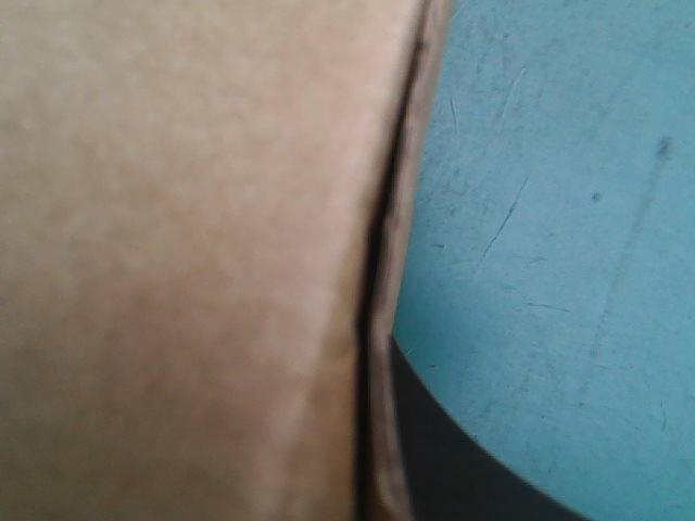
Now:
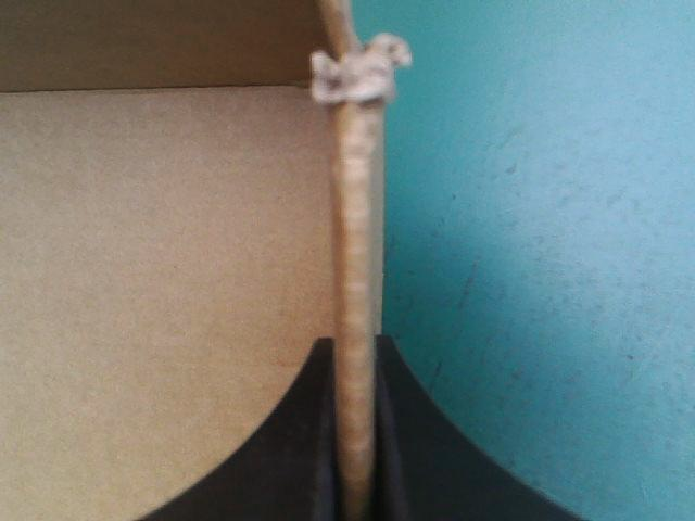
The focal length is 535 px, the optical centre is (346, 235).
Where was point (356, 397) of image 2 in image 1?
moved
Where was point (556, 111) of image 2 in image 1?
out of view
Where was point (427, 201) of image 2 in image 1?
out of view
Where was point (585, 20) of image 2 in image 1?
out of view
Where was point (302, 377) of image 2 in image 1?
on the gripper
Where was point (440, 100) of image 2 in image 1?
out of view
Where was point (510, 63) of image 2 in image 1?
out of view
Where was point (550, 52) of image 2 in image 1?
out of view
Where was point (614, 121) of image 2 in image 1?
out of view
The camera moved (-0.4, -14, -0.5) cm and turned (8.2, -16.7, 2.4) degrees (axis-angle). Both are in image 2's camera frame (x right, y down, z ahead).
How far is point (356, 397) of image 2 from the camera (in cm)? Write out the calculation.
In image 1: it moved, so can't triangulate
Depth: about 8.5 cm
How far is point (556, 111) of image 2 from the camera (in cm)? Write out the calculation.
In image 1: out of view, so can't triangulate
Depth: about 28.1 cm
